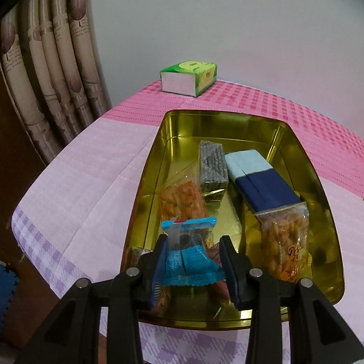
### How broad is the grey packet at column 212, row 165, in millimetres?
28

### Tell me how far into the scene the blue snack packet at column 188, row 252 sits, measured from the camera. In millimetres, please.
113

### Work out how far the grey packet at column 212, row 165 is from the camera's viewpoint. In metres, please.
0.172

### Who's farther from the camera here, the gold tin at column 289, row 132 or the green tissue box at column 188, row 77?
green tissue box

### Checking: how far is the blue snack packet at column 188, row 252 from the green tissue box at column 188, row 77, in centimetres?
35.4

